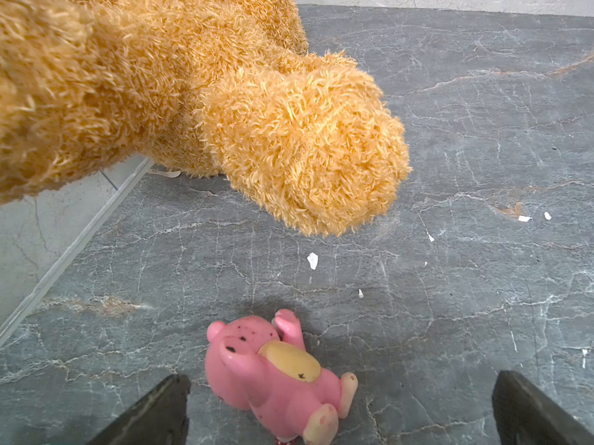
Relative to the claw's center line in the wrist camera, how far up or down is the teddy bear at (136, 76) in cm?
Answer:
About 8.0 cm up.
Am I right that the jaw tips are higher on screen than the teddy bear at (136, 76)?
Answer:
No.
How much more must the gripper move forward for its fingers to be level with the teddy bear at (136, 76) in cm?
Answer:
Approx. 7.7 cm.
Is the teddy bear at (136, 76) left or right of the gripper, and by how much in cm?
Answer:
I'd say 8.4 cm to the left.
